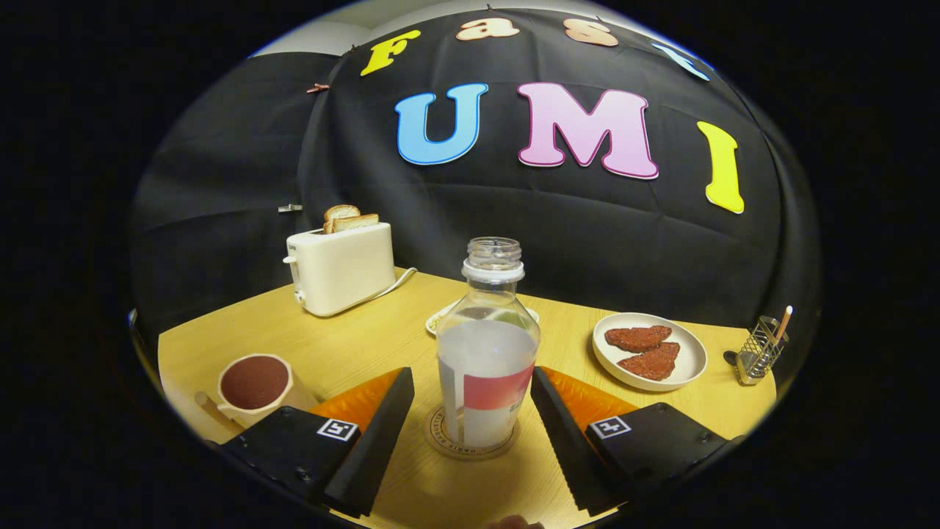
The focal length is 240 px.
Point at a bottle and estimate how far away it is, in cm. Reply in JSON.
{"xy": [487, 353], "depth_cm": 10.4}
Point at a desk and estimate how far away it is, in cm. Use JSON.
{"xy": [352, 338], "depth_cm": 32.3}
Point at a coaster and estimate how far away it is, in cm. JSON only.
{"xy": [470, 450], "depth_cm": 14.0}
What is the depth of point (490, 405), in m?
0.11
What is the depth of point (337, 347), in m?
0.30
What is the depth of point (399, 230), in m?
0.69
